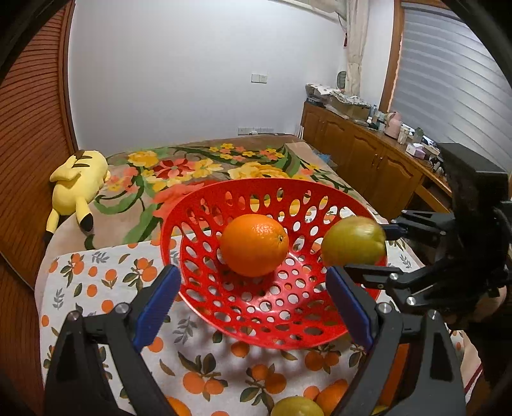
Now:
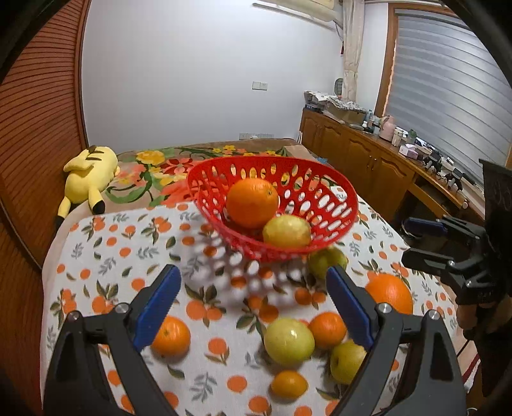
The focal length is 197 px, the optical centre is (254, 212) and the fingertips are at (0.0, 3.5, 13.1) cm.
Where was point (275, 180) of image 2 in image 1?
[282, 209]
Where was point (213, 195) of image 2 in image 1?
[204, 239]
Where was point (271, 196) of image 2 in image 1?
[282, 243]
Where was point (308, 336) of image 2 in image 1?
[318, 413]
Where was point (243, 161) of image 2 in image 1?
[241, 187]
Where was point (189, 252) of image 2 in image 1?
[179, 310]
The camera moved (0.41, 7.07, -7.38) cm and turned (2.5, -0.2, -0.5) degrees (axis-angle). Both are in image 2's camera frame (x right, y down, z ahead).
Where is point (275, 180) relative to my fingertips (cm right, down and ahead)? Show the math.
In image 1: (282, 209)
Lens distortion: small
Without the rotation = (282, 209) rotated by (-2.5, 0.2, 0.5) degrees = (283, 218)
Disparity in y = 218 - 180 = 38 px
Pixels from centre = 218 - 212 = 6 px
Depth = (focal length × move down - pixels from centre × move ahead) / disparity = (197 × 7.07 - 6 × (-7.38)) / 38 = (1392.79 - (-44.28)) / 38 = 1437.07 / 38 = 37.8 cm
Right of the camera ≈ 4.1 cm
Down from the camera ≈ -6.4 cm
From the fingertips = (right, down, depth) - fingertips = (4.1, -6.4, 37.8) - (0.0, 3.5, 13.1) = (4.1, -9.9, 24.7) cm
Between the fingers? no
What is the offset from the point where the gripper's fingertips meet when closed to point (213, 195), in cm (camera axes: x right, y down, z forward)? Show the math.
In image 1: (204, 239)
Lens distortion: small
Without the rotation = (204, 239) rotated by (-2.5, 0.2, 0.5) degrees = (204, 247)
Disparity in y = 247 - 195 = 52 px
Pixels from centre = 247 - 212 = 35 px
Depth = (focal length × move down - pixels from centre × move ahead) / disparity = (197 × 7.07 - 35 × (-7.38)) / 52 = (1392.79 - (-258.3)) / 52 = 1651.09 / 52 = 31.8 cm
Right of the camera = (x - centre x) × depth / focal length = (213 - 254) × 31.8 / 197 = -6.6 cm
Down from the camera = (y - centre y) × depth / focal length = (195 - 212) × 31.8 / 197 = -2.7 cm
From the fingertips = (right, down, depth) - fingertips = (-6.6, -2.7, 31.8) - (0.0, 3.5, 13.1) = (-6.6, -6.2, 18.7) cm
Between the fingers? no
